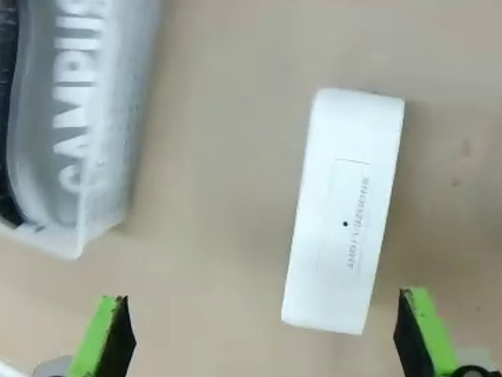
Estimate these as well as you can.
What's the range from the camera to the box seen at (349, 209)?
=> 24.9 centimeters
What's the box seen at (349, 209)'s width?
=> 4.7 centimeters
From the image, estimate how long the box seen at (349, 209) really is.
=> 13.1 centimeters
